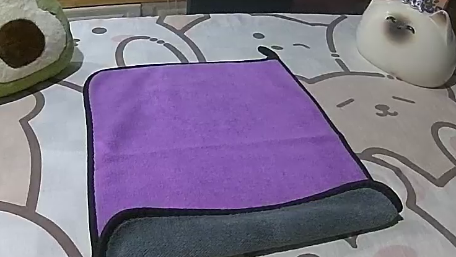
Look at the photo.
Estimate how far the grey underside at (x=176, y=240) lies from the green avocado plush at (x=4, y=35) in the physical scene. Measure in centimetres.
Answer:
33 centimetres or so.
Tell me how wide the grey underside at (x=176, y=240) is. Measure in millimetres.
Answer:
Around 39 millimetres across.
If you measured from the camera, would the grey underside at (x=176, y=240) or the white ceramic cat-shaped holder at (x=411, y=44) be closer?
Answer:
The grey underside, I think.
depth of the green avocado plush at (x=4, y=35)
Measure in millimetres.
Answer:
That's 517 millimetres.
